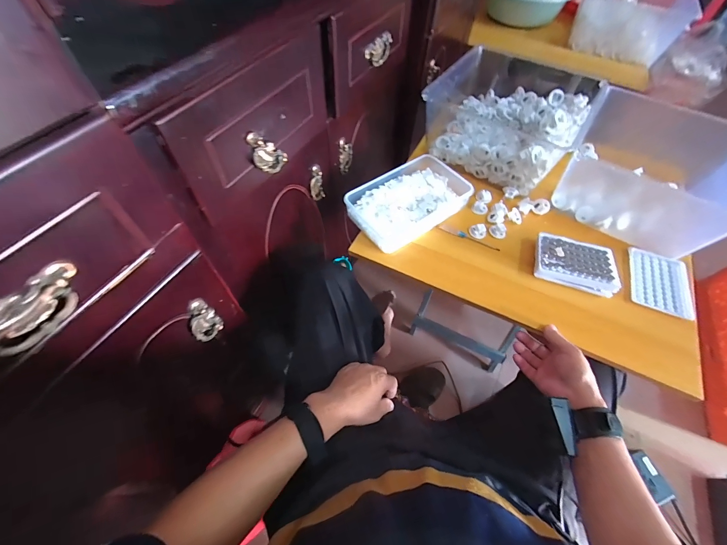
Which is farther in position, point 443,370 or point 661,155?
point 443,370

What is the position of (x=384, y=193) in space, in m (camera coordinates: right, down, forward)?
(0.042, -0.160, 0.644)

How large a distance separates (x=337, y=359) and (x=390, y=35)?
0.603 meters

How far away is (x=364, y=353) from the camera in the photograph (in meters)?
0.559

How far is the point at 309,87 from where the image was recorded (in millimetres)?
480

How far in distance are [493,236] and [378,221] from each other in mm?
228

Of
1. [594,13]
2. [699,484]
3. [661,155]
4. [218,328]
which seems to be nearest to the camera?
[218,328]

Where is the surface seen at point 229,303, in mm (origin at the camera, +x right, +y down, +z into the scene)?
(-206, 47, 487)

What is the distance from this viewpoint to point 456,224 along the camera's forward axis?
63.7 cm

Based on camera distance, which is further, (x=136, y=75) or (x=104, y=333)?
(x=104, y=333)

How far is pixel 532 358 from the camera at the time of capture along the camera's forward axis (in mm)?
529

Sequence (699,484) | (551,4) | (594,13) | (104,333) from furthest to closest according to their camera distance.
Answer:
(551,4) > (594,13) > (699,484) > (104,333)

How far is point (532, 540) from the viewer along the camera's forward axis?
0.932 ft

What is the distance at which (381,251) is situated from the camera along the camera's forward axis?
1.993ft

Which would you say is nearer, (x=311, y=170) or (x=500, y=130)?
(x=311, y=170)

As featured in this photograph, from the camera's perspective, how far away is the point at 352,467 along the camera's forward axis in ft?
1.406

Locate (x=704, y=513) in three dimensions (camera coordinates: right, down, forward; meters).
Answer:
(0.573, 0.406, 0.532)

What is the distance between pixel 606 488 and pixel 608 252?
14.90 inches

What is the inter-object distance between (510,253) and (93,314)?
0.618 meters

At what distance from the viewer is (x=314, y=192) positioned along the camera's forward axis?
2.110 ft

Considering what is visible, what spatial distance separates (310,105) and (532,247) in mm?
474

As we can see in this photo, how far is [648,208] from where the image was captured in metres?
0.619

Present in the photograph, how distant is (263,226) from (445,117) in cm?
53.8
